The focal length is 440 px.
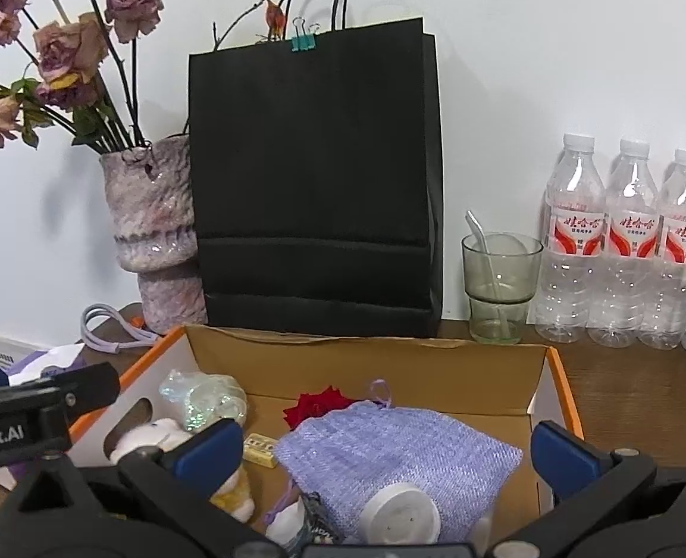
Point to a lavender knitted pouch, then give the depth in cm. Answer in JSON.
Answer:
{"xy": [399, 443], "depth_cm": 25.6}

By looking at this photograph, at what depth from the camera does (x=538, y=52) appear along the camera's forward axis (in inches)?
15.28

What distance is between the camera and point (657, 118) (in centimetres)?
36.6

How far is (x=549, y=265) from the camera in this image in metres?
0.423

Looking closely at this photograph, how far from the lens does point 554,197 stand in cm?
40.0

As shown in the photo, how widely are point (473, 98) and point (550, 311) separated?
0.243 metres

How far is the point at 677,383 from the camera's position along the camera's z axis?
0.346 meters

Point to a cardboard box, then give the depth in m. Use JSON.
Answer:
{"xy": [560, 384], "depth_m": 0.269}

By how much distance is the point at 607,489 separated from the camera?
64 mm

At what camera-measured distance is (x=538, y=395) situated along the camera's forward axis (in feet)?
1.052

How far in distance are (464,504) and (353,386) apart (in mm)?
179

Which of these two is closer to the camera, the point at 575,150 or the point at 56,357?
the point at 56,357

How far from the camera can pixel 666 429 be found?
0.293m

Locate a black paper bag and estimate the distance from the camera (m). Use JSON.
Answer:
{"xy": [316, 175], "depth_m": 0.405}

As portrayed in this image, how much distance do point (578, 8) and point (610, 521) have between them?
484 mm

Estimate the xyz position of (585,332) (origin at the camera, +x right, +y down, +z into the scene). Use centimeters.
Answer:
(27.0, 5.6, 43.9)

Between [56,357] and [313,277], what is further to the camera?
[313,277]

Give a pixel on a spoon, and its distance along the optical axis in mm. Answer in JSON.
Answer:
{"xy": [478, 230], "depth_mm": 480}

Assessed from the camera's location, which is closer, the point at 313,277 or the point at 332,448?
the point at 332,448

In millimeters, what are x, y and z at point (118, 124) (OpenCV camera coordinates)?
(-260, -181, 440)

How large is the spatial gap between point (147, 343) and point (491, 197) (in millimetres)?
441
